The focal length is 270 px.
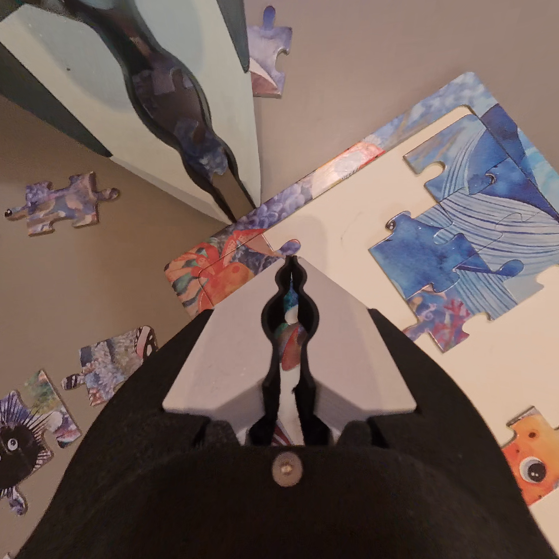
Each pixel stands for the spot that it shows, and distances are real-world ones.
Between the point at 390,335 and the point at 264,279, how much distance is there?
2.12 inches

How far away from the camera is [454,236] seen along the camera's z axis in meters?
0.145

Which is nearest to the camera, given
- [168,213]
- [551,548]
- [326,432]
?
[551,548]

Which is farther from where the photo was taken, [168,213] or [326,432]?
[168,213]

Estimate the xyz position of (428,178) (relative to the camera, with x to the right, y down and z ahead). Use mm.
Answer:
(88, -58, 152)

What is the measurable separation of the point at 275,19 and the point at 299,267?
6.77 inches

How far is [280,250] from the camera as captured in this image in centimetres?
15.7

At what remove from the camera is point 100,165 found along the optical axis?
18.0cm

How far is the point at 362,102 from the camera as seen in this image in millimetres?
162

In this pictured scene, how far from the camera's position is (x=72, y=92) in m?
0.097

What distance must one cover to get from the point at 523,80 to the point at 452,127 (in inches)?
1.90

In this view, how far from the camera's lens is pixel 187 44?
9.7cm

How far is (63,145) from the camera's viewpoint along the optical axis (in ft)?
0.606

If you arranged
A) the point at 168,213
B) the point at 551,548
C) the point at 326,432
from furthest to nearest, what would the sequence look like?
1. the point at 168,213
2. the point at 326,432
3. the point at 551,548

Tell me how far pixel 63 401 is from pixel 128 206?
12.3 cm

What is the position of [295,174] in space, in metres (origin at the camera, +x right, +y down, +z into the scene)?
(0.011, -0.063, 0.162)

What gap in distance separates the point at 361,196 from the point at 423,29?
11.2 cm

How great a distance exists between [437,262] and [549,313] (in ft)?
0.202

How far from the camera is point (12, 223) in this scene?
0.182m

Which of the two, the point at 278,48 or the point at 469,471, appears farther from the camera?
the point at 278,48

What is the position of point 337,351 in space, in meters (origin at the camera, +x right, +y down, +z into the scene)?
(0.017, 0.021, 0.077)

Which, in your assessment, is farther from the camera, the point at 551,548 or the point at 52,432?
the point at 52,432

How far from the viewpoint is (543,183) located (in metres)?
0.141
